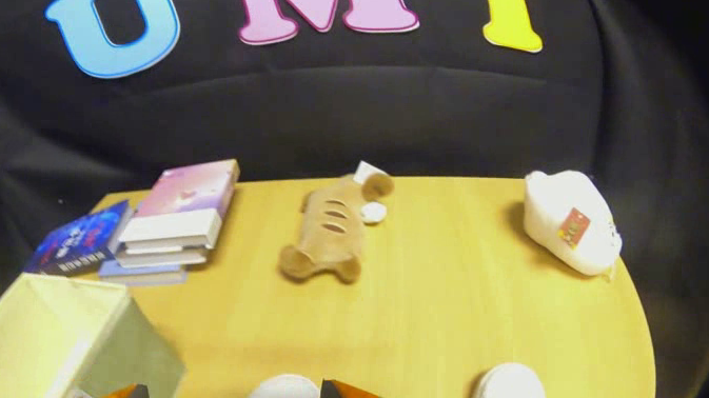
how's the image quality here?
it's pretty soft and blurry, with the pale objects looking a bit washed out.
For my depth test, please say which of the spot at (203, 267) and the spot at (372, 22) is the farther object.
The spot at (372, 22)
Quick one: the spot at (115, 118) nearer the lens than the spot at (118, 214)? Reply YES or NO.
NO
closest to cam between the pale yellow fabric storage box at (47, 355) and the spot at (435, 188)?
The pale yellow fabric storage box at (47, 355)
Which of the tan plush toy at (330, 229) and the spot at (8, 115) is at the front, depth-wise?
The tan plush toy at (330, 229)
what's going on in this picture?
a light wooden table holds some books, a tan toy-like object, a white bag, a pale box and a couple of round white things, with colorful letters on a black cloth behind it.
